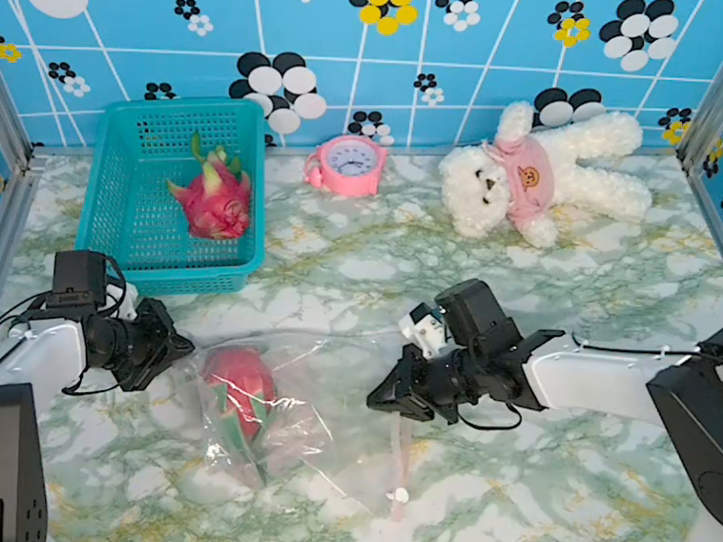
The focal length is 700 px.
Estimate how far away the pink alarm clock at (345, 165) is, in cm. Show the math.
Edge pixels: (304, 165), (386, 165)
Real size ≈ 13.8 cm
Size in pixels = 386 − 304 = 82 px
Depth = focal length × real size ÷ size in pixels = 700 × 13.8 ÷ 82 = 117.8 cm
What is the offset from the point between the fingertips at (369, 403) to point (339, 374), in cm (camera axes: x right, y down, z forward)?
-3.7, -2.3, 5.9
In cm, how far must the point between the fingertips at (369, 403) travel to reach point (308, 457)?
10.8
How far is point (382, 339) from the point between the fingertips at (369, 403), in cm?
11.0
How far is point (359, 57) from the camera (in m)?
1.14
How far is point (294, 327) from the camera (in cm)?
101.6
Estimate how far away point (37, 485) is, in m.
0.50
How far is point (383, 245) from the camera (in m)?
1.10
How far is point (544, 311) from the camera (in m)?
1.03
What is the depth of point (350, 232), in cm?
112.2
